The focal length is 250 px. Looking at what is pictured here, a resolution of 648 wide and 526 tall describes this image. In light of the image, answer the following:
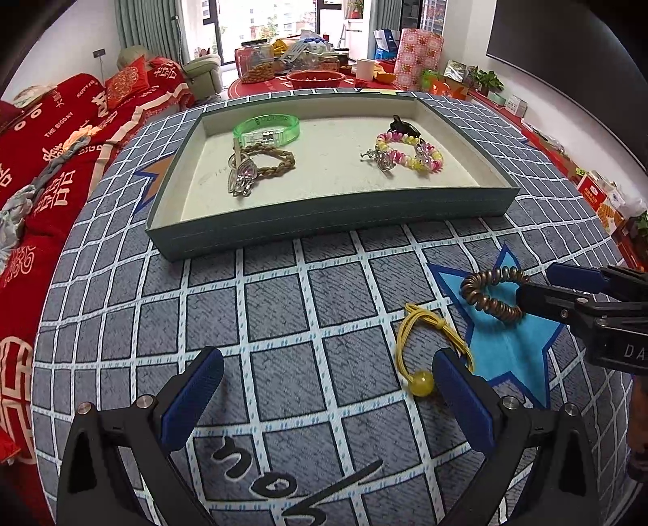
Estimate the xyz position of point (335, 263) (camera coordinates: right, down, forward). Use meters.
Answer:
(0.006, -0.008, 0.155)

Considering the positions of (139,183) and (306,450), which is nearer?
(306,450)

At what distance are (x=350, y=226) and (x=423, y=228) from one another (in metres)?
0.056

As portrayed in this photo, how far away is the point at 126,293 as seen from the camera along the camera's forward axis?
140 millimetres

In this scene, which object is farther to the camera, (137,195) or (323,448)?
(137,195)

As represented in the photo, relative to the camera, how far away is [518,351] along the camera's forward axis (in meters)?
0.122

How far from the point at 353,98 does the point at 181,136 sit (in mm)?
244

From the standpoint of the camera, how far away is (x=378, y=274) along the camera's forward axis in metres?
0.152

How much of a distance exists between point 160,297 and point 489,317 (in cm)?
21.5

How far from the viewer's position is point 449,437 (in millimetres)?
99

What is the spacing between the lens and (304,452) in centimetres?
9.8

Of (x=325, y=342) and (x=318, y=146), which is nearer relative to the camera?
(x=325, y=342)

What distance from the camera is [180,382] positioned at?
0.249ft

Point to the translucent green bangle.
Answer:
(267, 130)

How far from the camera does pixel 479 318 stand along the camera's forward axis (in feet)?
0.444

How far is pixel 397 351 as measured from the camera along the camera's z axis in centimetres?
11.5

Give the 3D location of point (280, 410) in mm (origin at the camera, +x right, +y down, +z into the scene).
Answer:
(-23, 66, 109)

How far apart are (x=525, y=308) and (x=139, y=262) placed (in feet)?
0.905
